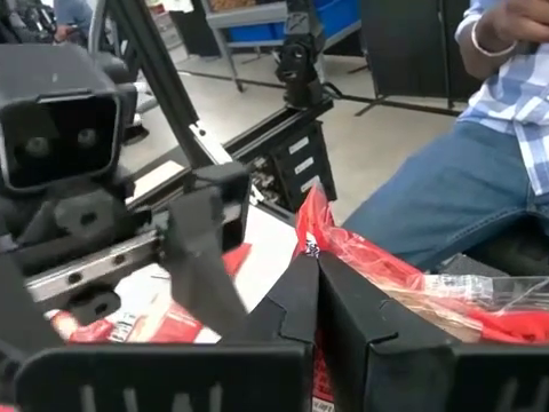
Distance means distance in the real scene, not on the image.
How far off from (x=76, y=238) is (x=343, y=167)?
82.82 inches

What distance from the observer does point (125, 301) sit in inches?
16.95

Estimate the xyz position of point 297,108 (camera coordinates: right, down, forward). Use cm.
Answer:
(4.4, -18.3, 69.7)

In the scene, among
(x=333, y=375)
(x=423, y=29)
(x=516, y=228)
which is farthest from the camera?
(x=423, y=29)

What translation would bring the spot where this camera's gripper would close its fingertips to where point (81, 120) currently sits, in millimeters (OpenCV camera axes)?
(-86, -53, 34)

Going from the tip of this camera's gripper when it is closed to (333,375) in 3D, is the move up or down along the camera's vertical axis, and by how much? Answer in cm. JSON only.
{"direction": "down", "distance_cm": 1.9}

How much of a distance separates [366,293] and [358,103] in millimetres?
2929

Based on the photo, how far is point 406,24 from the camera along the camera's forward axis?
92.21 inches

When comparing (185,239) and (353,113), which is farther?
(353,113)

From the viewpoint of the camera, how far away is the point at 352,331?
0.07 meters

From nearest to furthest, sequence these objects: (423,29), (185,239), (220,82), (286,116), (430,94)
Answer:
1. (185,239)
2. (286,116)
3. (423,29)
4. (430,94)
5. (220,82)

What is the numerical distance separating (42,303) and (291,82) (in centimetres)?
59.6

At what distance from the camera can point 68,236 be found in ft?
0.52

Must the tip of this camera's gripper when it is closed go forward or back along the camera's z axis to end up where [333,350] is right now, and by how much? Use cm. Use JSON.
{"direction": "back", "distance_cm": 2.5}

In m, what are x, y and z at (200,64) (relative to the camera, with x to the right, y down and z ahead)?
(-0.931, -1.786, 4.712)

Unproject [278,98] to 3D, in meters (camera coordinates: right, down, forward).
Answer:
(0.037, -0.940, 3.269)

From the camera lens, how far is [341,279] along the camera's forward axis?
0.09m

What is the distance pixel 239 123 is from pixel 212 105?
0.68 meters

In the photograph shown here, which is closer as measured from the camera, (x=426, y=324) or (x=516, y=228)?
(x=426, y=324)

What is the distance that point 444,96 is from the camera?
8.079 ft

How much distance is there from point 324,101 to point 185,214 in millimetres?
581

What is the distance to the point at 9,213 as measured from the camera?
14.9cm

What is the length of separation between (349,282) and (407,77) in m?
2.81

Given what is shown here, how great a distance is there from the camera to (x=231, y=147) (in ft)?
2.13

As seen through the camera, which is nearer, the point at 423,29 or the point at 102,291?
the point at 102,291

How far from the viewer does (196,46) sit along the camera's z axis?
454.8 centimetres

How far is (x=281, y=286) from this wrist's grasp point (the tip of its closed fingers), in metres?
0.03
